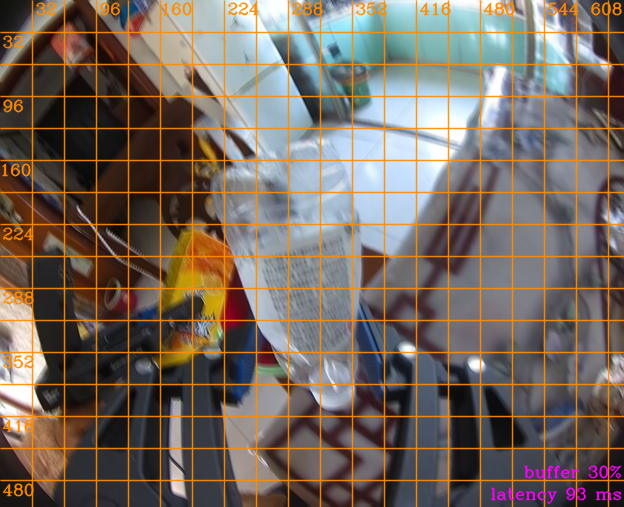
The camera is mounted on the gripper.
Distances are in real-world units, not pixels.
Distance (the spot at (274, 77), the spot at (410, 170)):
1030 millimetres.
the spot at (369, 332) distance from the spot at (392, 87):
2251 millimetres.
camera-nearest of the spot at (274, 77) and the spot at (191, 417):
The spot at (191, 417).
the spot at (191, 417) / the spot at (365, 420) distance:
192 millimetres.
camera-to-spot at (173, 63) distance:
1035 millimetres.
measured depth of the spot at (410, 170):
1206 millimetres.
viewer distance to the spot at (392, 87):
1696 millimetres.
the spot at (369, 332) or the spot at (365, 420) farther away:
The spot at (365, 420).
